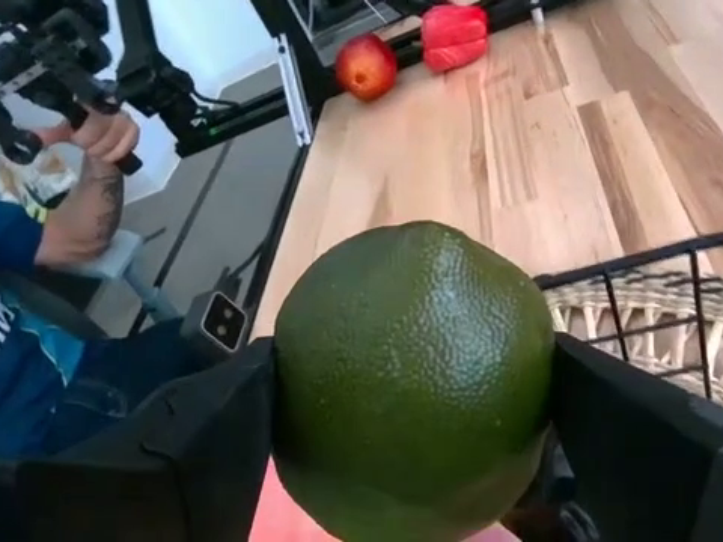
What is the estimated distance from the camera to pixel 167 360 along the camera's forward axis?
2.484 ft

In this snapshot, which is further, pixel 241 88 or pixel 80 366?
pixel 241 88

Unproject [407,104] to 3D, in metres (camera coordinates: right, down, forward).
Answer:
(0.056, -0.204, 0.595)

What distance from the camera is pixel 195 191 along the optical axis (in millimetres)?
2757

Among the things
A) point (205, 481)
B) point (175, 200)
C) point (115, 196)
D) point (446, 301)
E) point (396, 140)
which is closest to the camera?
point (205, 481)

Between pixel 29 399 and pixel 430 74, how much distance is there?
0.72m

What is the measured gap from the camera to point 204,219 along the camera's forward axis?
2.48 m

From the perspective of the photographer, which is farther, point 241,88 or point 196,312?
point 241,88

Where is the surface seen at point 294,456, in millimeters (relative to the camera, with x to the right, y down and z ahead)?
(-13, 36, 94)

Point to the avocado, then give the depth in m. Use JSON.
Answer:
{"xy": [413, 375], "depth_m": 0.085}

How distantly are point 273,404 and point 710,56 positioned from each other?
0.50m

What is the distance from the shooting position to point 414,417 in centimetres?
8.4

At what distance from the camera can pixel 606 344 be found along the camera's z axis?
0.29 metres

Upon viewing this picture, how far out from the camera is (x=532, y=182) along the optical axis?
1.350 feet

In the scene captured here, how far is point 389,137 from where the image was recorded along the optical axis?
0.56 m

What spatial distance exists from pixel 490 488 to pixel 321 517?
0.03 meters

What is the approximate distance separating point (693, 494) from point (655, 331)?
257 millimetres

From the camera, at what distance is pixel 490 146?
1.540ft
